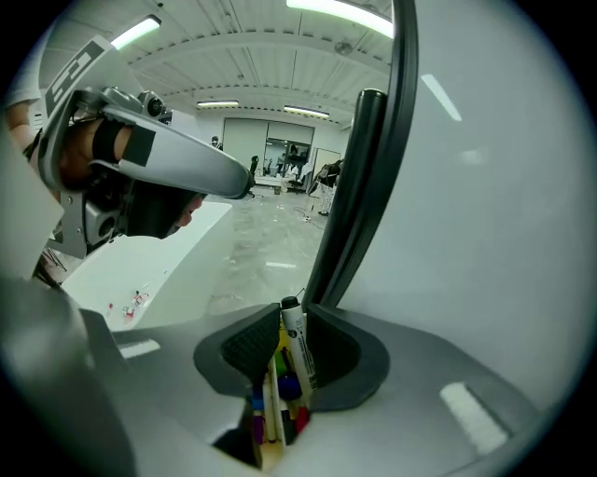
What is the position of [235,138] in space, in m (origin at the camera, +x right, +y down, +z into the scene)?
(-2.209, -3.530, 4.233)

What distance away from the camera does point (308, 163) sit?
15.383ft

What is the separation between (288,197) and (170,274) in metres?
4.04

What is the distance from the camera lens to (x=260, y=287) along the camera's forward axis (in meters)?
1.33

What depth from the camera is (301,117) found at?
13.269 ft

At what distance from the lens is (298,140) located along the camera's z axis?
14.413 feet

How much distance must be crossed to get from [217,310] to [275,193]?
404.3 centimetres

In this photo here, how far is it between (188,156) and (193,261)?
98.9 centimetres

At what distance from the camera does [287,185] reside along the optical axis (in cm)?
499.3

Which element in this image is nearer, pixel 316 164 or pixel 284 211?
pixel 284 211

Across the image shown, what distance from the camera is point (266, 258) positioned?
1720 millimetres

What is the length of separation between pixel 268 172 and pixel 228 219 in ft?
13.44

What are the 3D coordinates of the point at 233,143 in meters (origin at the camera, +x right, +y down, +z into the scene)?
(-2.286, -3.377, 4.295)

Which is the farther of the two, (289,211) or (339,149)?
(339,149)

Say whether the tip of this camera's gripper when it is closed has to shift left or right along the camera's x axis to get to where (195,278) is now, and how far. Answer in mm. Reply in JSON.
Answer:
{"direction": "left", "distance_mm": 695}

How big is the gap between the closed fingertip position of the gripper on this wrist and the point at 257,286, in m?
1.35

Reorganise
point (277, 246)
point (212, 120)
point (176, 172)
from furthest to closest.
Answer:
point (212, 120)
point (277, 246)
point (176, 172)

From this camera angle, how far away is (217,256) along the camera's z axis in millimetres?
1231

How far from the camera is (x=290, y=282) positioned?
4.729 ft

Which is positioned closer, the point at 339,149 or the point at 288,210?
the point at 288,210

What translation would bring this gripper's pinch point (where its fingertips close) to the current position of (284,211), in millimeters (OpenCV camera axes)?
(-289, -609, 3051)

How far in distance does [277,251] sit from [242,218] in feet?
3.89

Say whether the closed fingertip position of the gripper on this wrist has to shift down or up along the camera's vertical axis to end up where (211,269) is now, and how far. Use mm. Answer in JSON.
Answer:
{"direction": "down", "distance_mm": 237}

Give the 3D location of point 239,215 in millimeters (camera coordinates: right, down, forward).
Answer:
(-1153, -415, 2682)

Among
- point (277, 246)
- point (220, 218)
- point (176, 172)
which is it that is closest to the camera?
point (176, 172)

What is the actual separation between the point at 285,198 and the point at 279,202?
490 mm

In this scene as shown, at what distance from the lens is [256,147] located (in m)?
4.43
